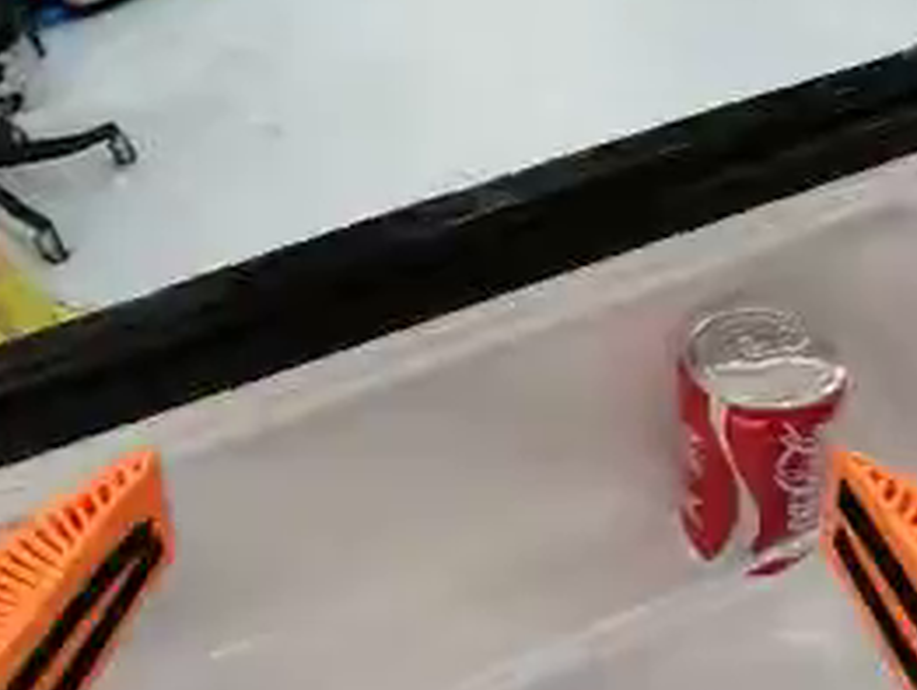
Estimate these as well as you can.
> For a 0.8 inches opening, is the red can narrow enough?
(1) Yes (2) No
2
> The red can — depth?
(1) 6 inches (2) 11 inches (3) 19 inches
2
